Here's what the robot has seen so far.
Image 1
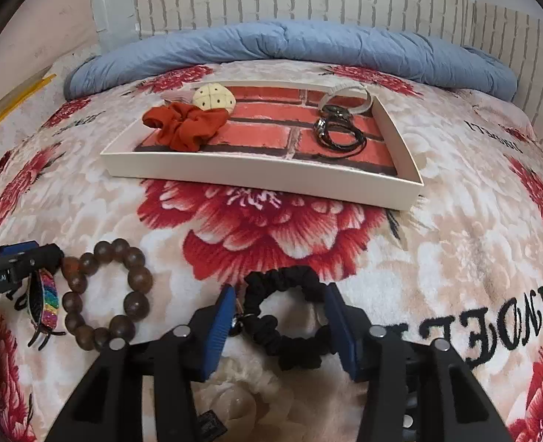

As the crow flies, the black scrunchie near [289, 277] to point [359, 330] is 64 millimeters.
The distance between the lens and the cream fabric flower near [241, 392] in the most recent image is 95 millimeters.
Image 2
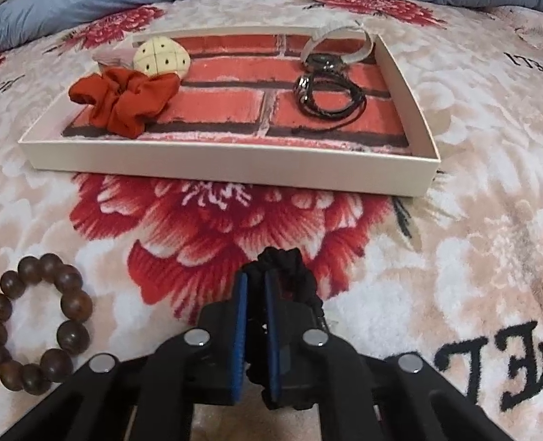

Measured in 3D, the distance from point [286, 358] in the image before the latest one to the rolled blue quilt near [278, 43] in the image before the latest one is 778 millimeters.
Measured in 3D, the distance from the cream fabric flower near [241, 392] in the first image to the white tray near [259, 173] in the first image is 158 millimeters.
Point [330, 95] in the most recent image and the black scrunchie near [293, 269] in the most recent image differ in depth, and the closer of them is the black scrunchie near [293, 269] in the most recent image.
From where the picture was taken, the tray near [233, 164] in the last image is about 189 millimeters away.
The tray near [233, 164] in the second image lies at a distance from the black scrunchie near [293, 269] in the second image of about 87 millimeters.
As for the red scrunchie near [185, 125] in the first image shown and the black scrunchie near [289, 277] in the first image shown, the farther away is the red scrunchie.
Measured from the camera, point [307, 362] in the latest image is 71 millimeters away.
